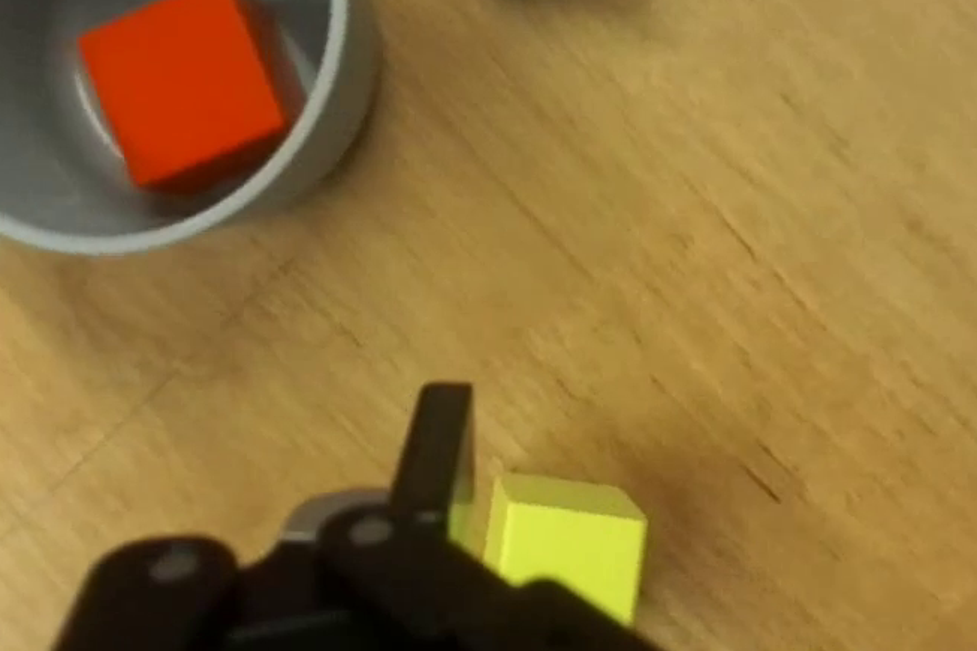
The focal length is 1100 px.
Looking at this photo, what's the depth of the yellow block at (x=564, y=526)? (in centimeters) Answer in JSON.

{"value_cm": 21.4}

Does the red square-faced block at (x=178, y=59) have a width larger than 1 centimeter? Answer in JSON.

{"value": true}

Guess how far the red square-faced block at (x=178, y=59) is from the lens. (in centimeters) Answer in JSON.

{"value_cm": 21.2}

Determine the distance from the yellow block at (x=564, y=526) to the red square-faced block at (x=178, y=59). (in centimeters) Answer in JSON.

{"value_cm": 11.7}

